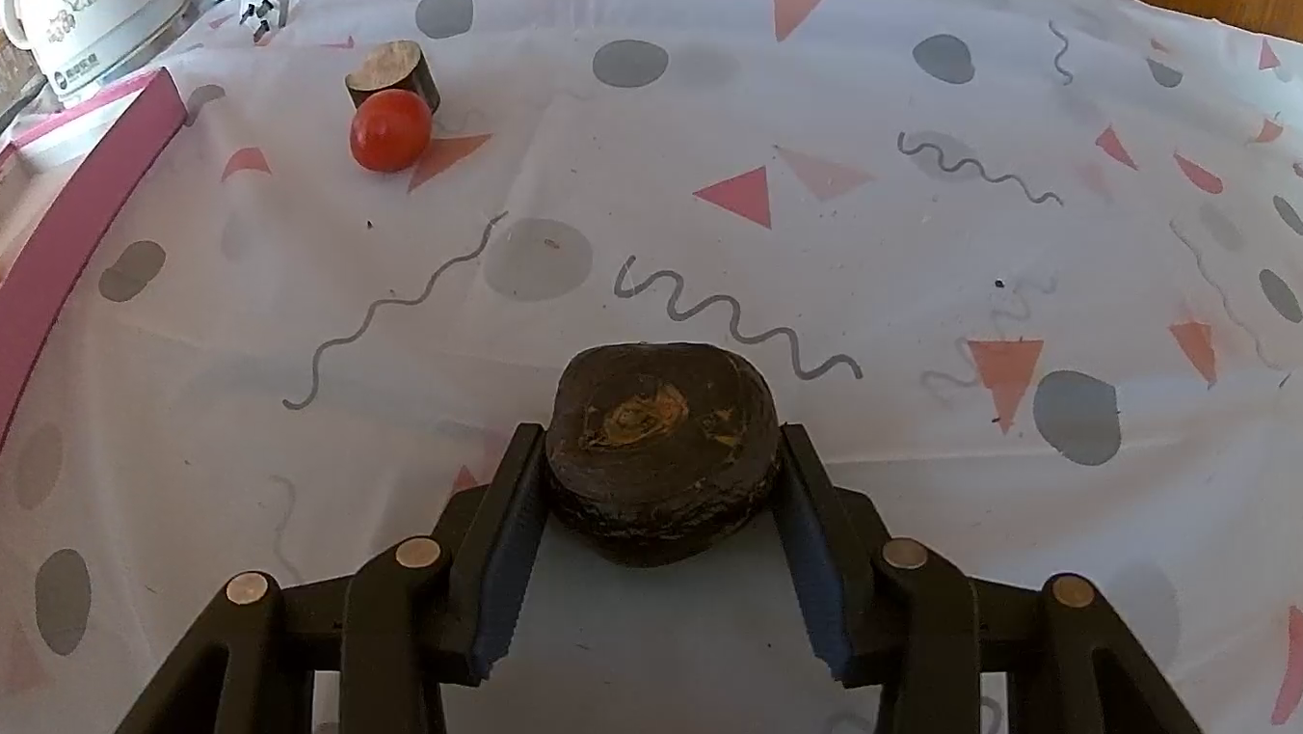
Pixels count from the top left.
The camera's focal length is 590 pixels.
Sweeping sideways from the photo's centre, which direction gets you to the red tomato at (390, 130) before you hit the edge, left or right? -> Left.
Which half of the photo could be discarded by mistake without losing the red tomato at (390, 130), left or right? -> Right.
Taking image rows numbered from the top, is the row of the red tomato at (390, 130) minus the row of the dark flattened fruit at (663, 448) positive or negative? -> Negative.
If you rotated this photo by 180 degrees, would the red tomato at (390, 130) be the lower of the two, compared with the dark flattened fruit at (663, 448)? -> Yes.
